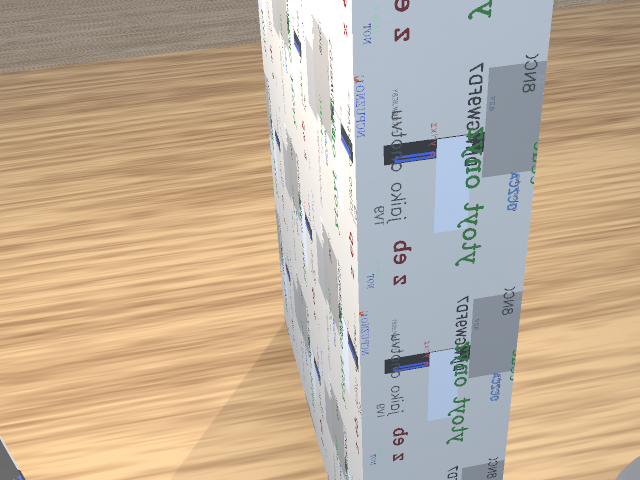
Is the point at [517, 276] in front of the point at [519, 45], as seen from the camera?
(1) Yes
(2) No
-> 2
If you measured from the camera, how much farther would the point at [231, 221] be than the point at [497, 261]?
(1) 348mm
(2) 749mm
-> 1
Say how far the point at [417, 97] is from the point at [519, 45].
(1) 42mm
(2) 30mm
-> 2
How far away from the viewer does the point at [346, 316] sit?
(1) 523mm
(2) 170mm
(3) 298mm
-> 3
What's the camera's distance to the point at [417, 97]?
(1) 237mm
(2) 412mm
-> 1
